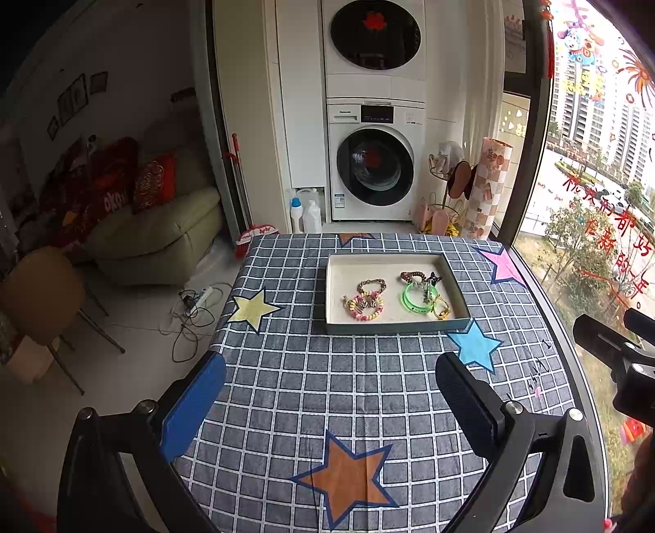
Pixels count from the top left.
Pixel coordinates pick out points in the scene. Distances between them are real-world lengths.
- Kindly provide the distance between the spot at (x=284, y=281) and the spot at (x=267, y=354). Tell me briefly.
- Roughly 192 mm.
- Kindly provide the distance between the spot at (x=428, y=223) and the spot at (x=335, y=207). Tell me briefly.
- Roughly 657 mm.
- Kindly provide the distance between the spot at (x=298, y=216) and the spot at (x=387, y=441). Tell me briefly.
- Roughly 1441 mm.
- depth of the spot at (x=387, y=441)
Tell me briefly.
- Close to 322 mm.
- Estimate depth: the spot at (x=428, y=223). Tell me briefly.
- Close to 1624 mm.
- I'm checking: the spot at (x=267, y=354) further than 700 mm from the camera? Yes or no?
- no
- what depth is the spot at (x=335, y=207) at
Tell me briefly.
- I'd estimate 1692 mm.
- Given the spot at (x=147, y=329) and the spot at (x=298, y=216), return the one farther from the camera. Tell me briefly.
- My answer is the spot at (x=298, y=216).
